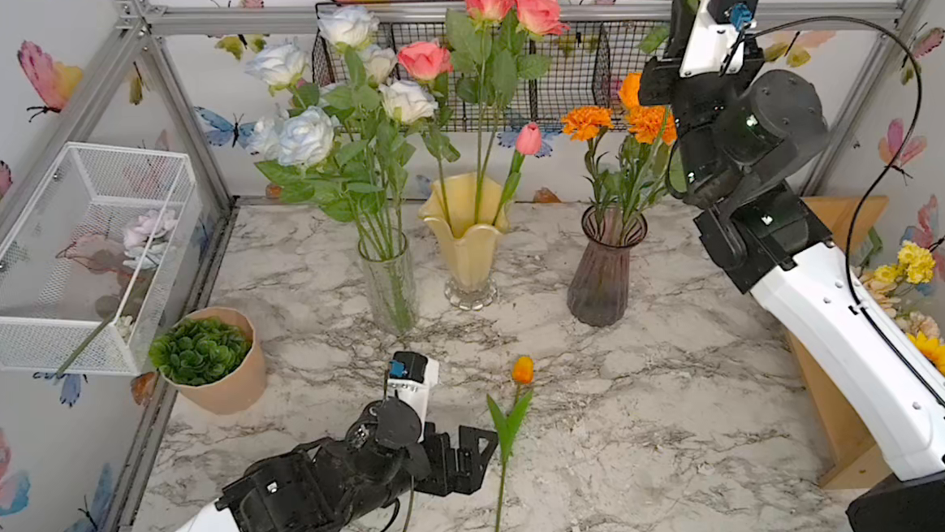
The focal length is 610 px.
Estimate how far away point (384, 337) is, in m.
1.036
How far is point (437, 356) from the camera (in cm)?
101.6
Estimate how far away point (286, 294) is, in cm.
109.7
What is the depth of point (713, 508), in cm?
85.8
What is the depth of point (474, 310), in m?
1.068
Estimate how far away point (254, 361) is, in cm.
86.6
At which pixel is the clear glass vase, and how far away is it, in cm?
(390, 288), 97.8 cm
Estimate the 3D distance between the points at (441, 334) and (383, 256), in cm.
18.0
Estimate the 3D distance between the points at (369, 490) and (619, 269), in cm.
54.0
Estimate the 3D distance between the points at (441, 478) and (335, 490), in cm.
13.0
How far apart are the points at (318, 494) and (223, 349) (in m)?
0.415
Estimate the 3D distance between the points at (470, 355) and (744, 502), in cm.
45.8
